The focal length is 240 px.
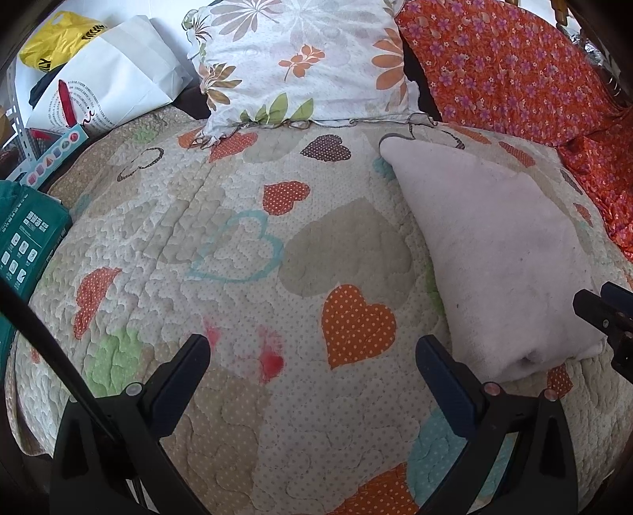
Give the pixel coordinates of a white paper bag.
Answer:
(114, 79)

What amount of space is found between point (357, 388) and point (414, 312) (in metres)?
0.069

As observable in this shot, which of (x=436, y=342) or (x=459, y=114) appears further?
(x=459, y=114)

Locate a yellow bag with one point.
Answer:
(60, 36)

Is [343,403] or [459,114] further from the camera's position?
[459,114]

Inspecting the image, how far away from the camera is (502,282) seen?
0.362ft

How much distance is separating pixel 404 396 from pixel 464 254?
0.310ft

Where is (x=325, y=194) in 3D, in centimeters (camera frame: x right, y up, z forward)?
(1.3, 7.9, 26.3)

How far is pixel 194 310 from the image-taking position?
0.175 m

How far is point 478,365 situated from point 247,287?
6.70 inches

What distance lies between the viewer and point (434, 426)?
111 mm

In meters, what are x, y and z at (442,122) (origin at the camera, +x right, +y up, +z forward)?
(0.303, 0.333, 0.437)

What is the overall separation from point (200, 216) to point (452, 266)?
0.826ft

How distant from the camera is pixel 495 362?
0.086m

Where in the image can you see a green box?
(23, 237)

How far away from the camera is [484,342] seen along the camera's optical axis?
3.75 inches

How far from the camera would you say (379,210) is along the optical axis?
0.776 ft

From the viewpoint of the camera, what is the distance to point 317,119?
0.366m

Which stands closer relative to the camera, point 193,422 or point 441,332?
point 193,422

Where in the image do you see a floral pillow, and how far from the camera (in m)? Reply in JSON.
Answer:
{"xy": [312, 60], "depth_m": 0.304}

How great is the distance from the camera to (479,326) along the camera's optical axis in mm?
102
